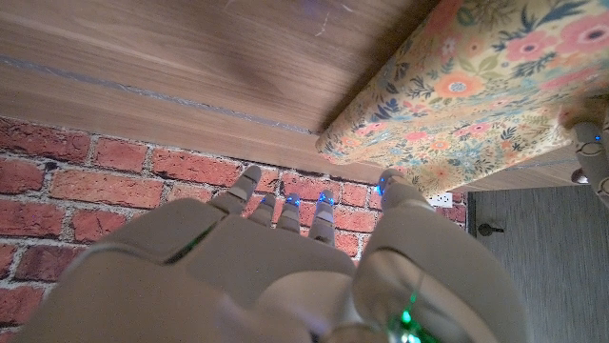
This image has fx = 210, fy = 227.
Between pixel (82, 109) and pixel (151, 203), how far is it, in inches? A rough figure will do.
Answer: around 8 inches
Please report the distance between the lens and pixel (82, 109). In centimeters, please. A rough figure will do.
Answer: around 31 centimeters
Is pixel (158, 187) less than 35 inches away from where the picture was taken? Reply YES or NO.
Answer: YES
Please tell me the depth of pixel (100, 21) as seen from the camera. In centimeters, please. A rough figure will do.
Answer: around 15 centimeters
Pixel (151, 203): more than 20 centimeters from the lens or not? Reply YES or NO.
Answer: YES
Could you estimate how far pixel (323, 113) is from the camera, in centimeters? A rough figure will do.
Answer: around 25 centimeters
